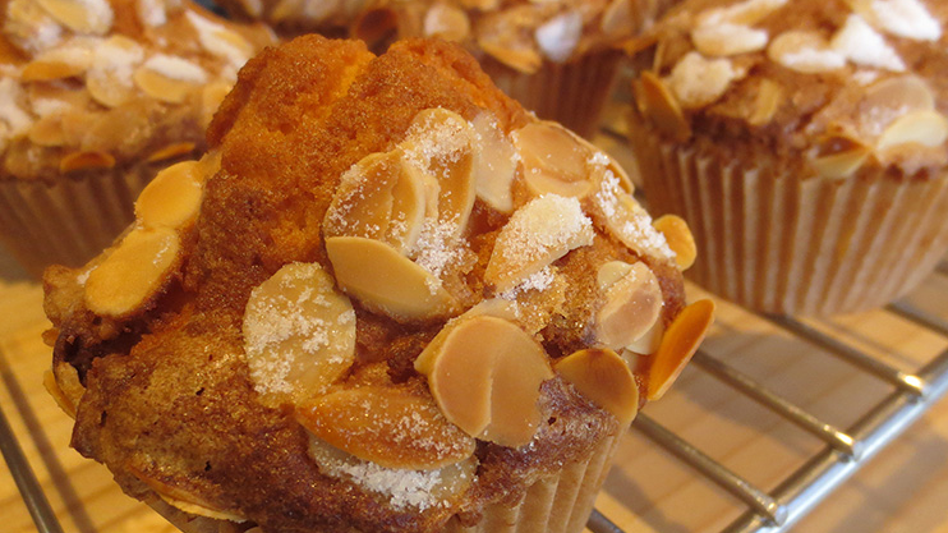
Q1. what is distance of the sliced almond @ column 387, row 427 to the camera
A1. 109 millimeters

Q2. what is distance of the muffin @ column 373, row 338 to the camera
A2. 116 millimeters

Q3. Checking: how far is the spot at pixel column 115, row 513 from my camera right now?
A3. 179 millimeters

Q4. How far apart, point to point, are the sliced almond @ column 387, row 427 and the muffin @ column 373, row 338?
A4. 12 millimeters

